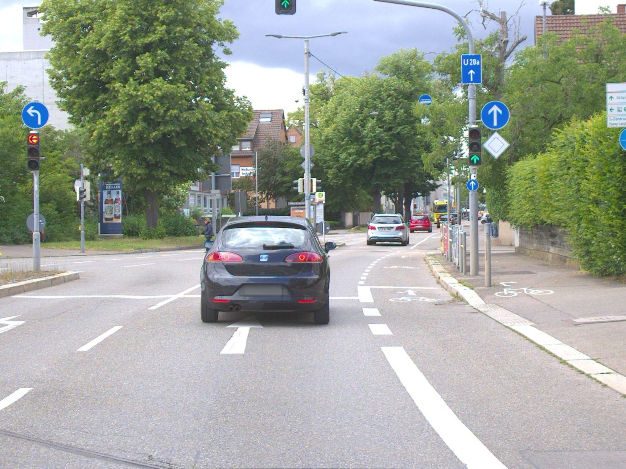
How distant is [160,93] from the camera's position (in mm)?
64036

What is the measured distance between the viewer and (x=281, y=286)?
16847 millimetres

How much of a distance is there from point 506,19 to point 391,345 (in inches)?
1193

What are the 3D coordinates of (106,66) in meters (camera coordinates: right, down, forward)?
(-10.44, -8.43, 67.48)

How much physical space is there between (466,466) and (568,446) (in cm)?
102

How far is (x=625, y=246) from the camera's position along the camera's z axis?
23622 mm

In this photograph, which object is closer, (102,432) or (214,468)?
(214,468)

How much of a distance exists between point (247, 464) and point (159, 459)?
0.55 m

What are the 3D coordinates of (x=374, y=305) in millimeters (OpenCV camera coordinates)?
(1003, 1154, 21840)

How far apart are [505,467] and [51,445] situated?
2952mm

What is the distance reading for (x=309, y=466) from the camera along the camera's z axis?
8.19 m

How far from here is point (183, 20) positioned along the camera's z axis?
66.8m

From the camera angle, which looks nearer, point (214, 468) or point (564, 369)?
point (214, 468)

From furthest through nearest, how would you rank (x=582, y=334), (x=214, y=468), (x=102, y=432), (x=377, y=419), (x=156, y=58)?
(x=156, y=58), (x=582, y=334), (x=377, y=419), (x=102, y=432), (x=214, y=468)

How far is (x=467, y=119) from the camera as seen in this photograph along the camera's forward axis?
42599 millimetres

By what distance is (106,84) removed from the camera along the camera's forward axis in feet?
224

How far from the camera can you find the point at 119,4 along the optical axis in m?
68.3

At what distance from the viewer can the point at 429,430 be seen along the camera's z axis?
31.2 feet

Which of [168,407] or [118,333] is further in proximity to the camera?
[118,333]

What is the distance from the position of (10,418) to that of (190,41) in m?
57.7

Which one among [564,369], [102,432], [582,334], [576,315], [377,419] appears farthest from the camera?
[576,315]

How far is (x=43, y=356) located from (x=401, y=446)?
20.7 ft

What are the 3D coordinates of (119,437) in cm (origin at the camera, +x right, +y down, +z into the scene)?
(-131, 137, 906)
